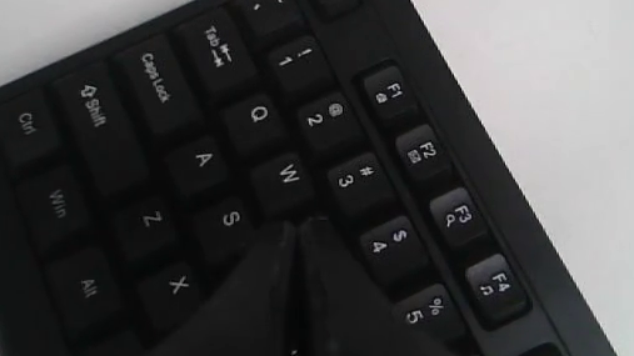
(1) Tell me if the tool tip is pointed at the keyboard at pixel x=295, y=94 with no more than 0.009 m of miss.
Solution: No.
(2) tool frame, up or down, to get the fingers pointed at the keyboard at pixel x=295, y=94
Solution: Up.
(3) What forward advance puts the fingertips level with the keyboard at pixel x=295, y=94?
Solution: Roughly 0.064 m.
